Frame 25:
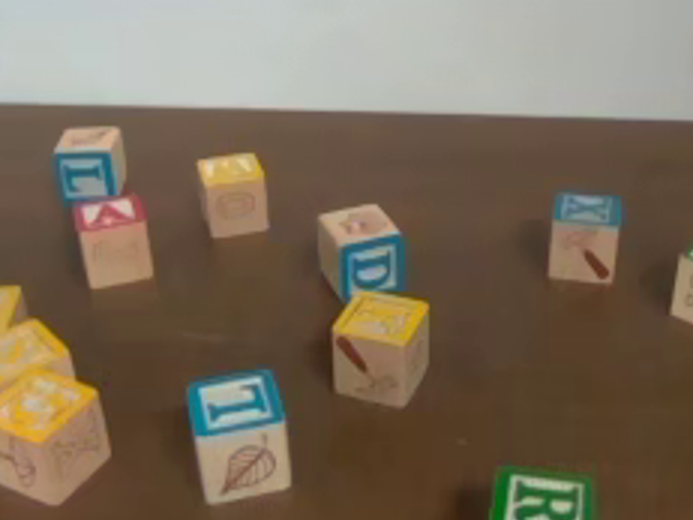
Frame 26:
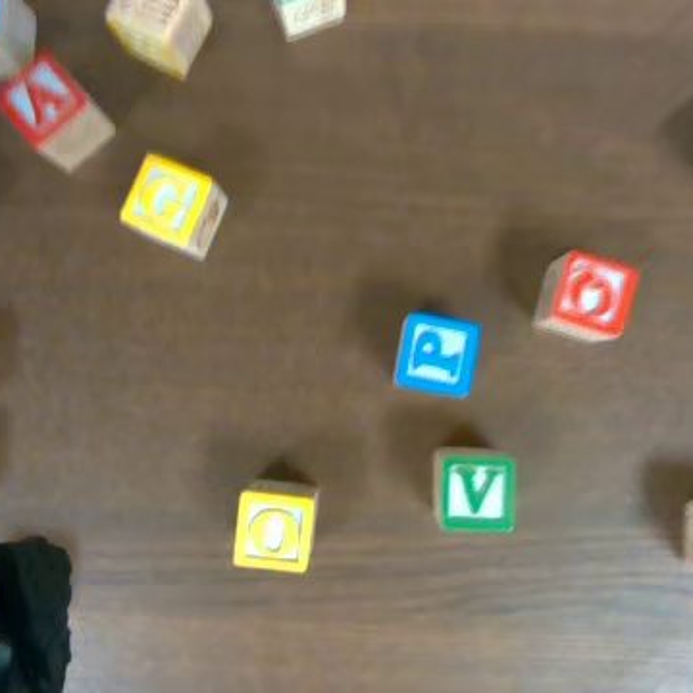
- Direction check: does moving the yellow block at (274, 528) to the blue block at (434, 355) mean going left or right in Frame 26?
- right
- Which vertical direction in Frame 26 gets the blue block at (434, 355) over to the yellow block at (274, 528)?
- down
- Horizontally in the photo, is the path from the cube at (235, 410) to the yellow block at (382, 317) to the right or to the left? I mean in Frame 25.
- right
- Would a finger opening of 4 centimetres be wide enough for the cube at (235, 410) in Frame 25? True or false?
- true
